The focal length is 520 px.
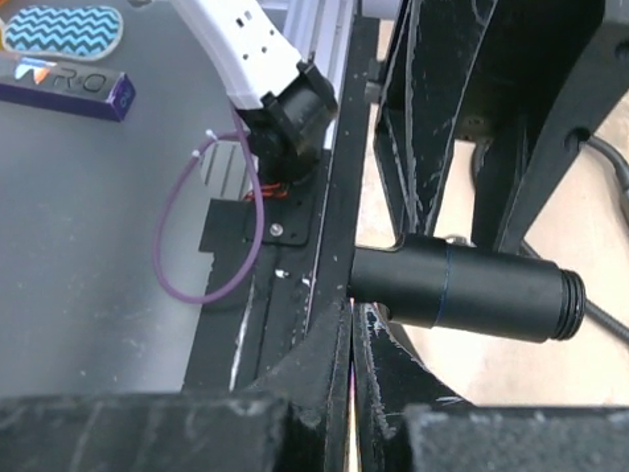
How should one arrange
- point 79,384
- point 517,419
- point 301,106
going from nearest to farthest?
point 517,419 < point 301,106 < point 79,384

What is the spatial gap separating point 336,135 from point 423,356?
0.938 feet

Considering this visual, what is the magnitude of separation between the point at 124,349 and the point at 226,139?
0.263 meters

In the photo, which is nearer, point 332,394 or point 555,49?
point 332,394

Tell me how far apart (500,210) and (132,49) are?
65.2cm

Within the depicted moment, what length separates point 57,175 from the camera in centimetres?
62.8

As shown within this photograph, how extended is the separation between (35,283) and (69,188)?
0.117 m

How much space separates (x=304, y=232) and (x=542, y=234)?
264 millimetres

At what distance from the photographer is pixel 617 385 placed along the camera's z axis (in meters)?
0.483

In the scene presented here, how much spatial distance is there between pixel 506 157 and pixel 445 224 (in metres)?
0.397

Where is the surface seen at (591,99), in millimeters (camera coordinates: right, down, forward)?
(85, -42, 153)

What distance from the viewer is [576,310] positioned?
0.133m

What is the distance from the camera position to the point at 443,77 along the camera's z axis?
15.6cm

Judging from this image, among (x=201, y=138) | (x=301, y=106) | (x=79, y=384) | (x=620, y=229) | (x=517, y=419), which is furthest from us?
(x=201, y=138)

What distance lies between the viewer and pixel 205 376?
1.685 ft

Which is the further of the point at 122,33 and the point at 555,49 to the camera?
the point at 122,33

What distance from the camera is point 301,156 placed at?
54.3 centimetres

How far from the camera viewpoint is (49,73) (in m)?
0.641

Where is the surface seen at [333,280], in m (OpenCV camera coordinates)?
(0.021, 0.048, 0.557)

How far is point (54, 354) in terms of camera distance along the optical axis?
534 millimetres

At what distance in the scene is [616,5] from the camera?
133 mm

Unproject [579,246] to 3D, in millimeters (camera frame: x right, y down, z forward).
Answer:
(292, 12, 549)

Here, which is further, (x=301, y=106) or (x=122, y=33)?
(x=122, y=33)
